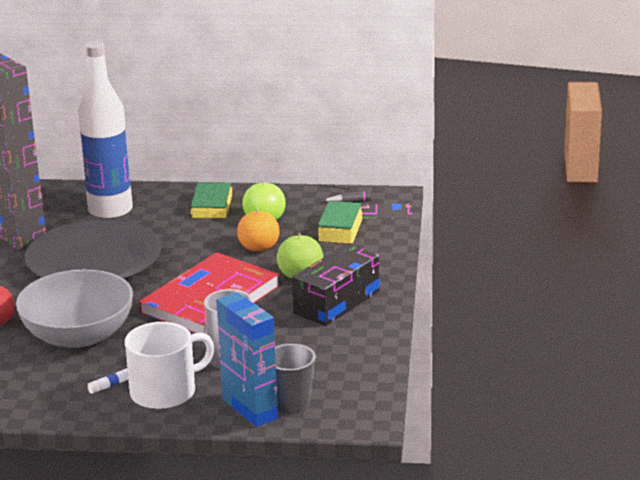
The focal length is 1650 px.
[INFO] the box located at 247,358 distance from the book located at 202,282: 38 centimetres
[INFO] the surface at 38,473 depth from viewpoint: 344 centimetres
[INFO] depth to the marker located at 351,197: 283 centimetres
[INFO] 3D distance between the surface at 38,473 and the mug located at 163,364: 128 centimetres
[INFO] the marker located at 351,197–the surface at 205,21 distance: 46 centimetres
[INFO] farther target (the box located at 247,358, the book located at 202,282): The book
